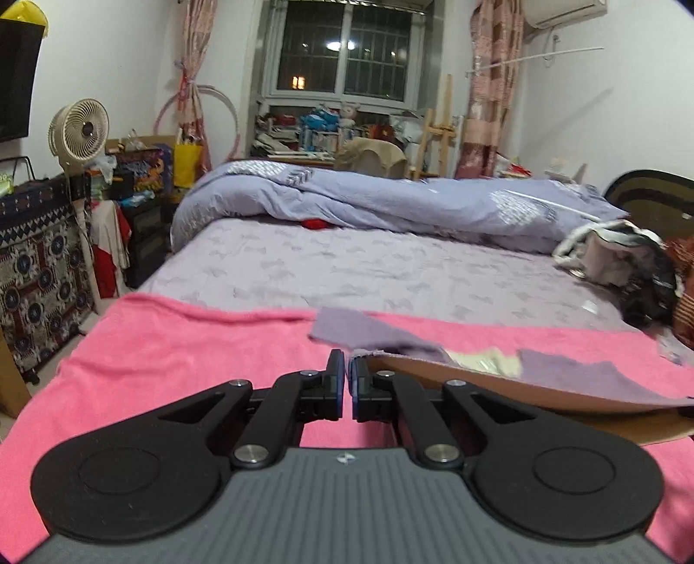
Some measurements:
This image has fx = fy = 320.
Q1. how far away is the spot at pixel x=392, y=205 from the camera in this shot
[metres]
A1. It's roughly 0.979 metres from the lens.

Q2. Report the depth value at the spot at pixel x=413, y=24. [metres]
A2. The camera is 2.409 metres from the spot at pixel x=413, y=24.

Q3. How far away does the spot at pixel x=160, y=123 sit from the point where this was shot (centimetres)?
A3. The depth is 193.9 centimetres.

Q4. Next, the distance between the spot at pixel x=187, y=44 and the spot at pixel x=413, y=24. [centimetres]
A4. Best guess: 213.0 centimetres.

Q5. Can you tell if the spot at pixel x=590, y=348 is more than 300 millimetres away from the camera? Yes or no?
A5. Yes.

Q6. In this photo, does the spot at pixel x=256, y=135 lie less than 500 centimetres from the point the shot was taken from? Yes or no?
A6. Yes.

